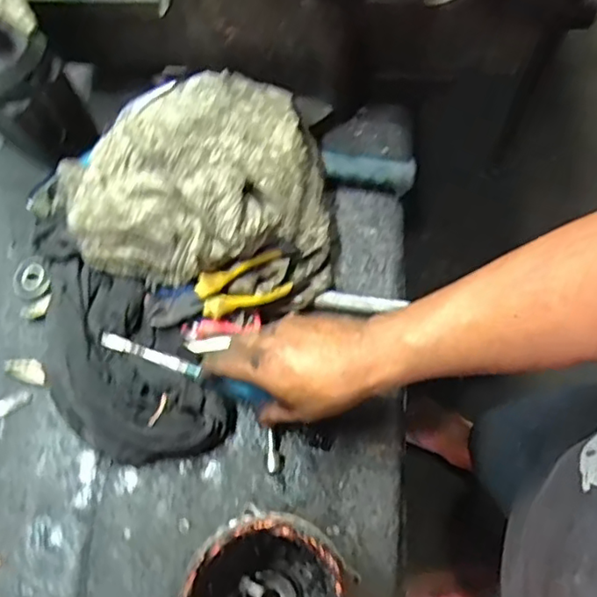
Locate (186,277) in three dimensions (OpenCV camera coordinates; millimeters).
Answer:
(-110, -20, 597)

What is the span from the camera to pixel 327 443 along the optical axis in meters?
0.61

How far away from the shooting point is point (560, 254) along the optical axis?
1.304 feet

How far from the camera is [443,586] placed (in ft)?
3.94

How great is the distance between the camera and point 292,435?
1.999 feet

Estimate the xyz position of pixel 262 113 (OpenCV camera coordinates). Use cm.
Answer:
(-3.7, -18.9, 62.3)

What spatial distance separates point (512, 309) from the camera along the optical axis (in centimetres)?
41.5

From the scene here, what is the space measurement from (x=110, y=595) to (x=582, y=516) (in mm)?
413

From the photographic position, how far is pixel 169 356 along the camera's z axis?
0.58 metres

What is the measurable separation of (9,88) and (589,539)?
1.974ft

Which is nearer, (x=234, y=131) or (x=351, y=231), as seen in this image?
(x=234, y=131)

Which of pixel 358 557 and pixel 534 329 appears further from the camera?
pixel 358 557

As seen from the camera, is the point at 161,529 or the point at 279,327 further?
the point at 161,529

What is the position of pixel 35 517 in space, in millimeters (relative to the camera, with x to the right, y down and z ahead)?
(-247, 206, 572)

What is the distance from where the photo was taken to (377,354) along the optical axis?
1.534ft

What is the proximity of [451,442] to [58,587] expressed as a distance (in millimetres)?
949

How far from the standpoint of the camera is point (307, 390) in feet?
1.62

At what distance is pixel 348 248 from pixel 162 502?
0.32 meters

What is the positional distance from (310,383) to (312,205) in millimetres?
213

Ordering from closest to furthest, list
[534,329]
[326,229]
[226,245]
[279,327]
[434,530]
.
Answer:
[534,329]
[279,327]
[226,245]
[326,229]
[434,530]

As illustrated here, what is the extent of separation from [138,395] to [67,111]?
12.40 inches

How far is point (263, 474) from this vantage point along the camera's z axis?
593mm

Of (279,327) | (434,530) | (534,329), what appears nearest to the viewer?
(534,329)
